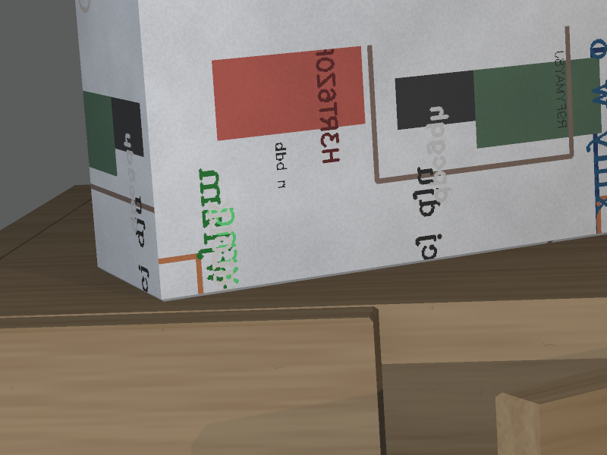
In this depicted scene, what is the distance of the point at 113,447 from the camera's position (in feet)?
1.453

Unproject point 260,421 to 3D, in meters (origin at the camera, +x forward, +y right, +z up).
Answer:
(0.436, -0.011, -0.048)

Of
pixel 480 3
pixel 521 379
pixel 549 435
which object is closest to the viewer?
pixel 549 435

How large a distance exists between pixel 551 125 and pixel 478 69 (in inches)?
1.16

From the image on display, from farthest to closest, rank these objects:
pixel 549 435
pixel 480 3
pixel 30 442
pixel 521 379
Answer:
pixel 521 379, pixel 480 3, pixel 30 442, pixel 549 435

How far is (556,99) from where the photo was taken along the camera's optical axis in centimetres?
50.1

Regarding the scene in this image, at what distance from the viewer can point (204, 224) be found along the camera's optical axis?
1.518 feet

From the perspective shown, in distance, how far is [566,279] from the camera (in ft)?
1.502

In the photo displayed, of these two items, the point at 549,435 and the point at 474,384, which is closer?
the point at 549,435

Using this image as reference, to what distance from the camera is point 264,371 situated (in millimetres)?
434

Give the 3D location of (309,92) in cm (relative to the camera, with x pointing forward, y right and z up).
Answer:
(47.0, 0.2, 3.6)

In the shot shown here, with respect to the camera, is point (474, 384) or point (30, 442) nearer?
point (30, 442)

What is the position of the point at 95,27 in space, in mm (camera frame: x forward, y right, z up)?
(484, -57, 55)

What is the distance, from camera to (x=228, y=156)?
0.463m

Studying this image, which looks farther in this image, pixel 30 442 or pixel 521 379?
pixel 521 379

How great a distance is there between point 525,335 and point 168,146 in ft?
0.341

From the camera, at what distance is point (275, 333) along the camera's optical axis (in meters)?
0.432

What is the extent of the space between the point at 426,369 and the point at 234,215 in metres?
0.226

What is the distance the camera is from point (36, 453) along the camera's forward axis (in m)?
0.446

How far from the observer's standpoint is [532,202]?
1.649 feet

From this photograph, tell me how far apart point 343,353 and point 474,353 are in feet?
0.115

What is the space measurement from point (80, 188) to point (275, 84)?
22.1 centimetres

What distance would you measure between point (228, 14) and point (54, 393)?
0.108 meters
